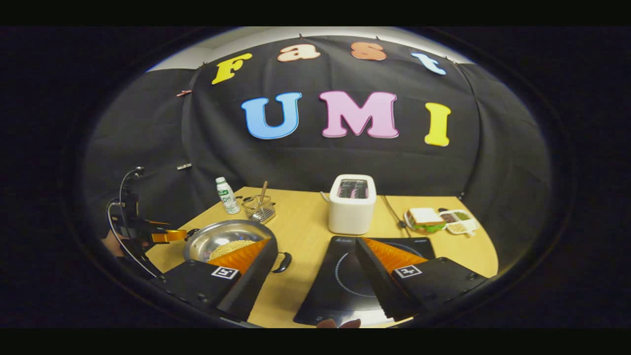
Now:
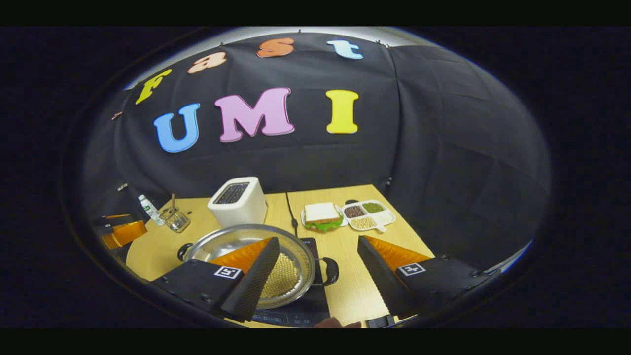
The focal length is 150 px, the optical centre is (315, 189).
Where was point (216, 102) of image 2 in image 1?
[321, 95]
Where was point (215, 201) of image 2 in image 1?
[337, 194]
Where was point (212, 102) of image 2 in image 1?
[317, 95]
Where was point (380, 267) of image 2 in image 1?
on the gripper
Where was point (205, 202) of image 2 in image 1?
[287, 198]
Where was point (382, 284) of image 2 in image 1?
on the gripper
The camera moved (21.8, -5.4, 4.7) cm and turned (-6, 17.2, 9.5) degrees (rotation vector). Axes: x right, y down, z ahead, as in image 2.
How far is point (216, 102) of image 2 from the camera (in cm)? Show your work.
In image 1: (321, 95)
Lens distortion: too large to triangulate
Depth by eye ≈ 40.0 cm
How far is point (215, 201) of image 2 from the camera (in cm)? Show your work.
In image 1: (337, 194)
Lens distortion: too large to triangulate
Depth by eye ≈ 34.0 cm
